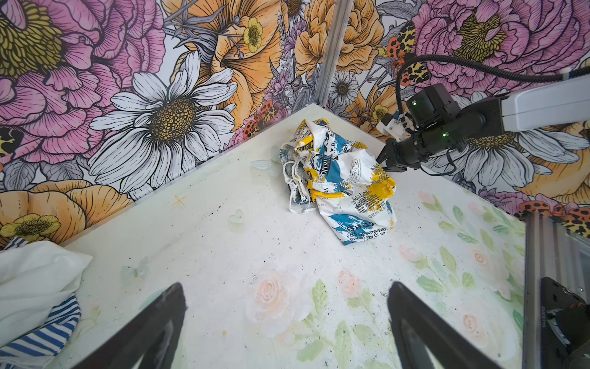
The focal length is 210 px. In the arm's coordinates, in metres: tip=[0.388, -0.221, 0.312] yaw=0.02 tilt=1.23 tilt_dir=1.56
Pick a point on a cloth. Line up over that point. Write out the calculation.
Cloth: at (336, 180)
Going straight down, the gripper lands at: (268, 362)
Gap right in the picture ≈ 0.131 m
Gap up in the picture ≈ 0.276 m
Picture right, in the arm's axes = (cos(yaw), sin(yaw)) = (cos(0.02), sin(0.02)) = (1.000, 0.020)
Picture up, in the arm's axes = (-sin(yaw), cos(yaw)) = (-0.020, 1.000)
Move = gap right × picture right + gap up × picture up = 0.131 × (1.000, 0.020) + 0.276 × (-0.020, 1.000) = (0.125, 0.279) m
Target = tip + move = (0.388, -0.221) + (0.125, 0.279) = (0.513, 0.058) m
Length of the move = √(0.125² + 0.279²) = 0.306 m
Lined up to begin with (within 0.02 m)? 0.306 ≥ 0.02, so no
